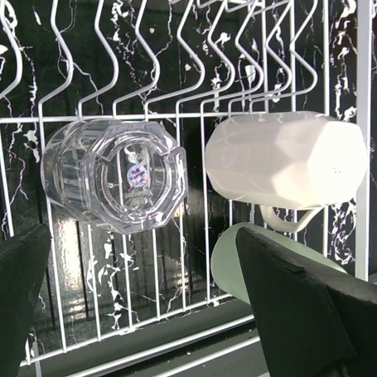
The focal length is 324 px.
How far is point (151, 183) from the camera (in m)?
0.190
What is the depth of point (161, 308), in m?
0.331
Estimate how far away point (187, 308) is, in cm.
33.4
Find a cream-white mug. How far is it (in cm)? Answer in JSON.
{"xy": [288, 158], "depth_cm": 22.7}
